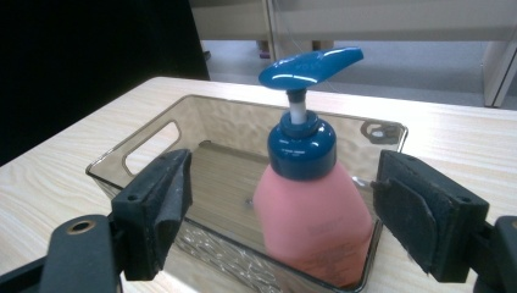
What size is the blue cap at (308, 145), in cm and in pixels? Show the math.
Real size ≈ 3.5 cm
Edges: (268, 145), (334, 145)
Size in the image = 334 − 268 = 66 px
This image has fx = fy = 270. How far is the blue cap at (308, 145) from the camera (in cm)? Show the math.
Distance = focal length × real size ÷ size in the image = 270 × 3.5 ÷ 66 = 14.3 cm
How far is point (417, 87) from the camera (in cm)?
159.4
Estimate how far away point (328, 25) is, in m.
1.47
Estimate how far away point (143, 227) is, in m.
0.07
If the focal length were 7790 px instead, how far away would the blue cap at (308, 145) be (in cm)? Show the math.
Distance = focal length × real size ÷ size in the image = 7790 × 3.5 ÷ 66 = 413.1 cm
